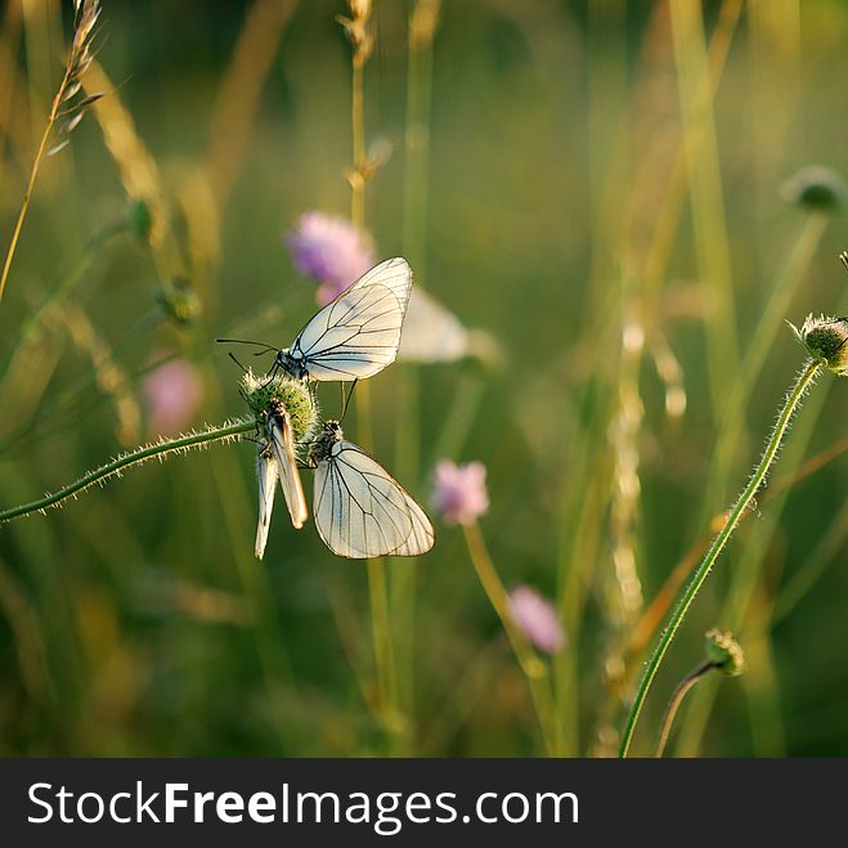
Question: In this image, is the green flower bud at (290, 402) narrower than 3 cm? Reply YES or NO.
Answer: YES

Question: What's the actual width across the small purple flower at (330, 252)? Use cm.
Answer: 2.3 cm

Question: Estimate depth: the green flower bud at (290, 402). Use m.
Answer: 0.360 m

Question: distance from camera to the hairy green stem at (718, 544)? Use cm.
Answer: 34.0 cm

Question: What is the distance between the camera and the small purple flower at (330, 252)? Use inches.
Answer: 17.7 in

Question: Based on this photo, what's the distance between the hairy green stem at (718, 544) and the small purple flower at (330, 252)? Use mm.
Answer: 163 mm

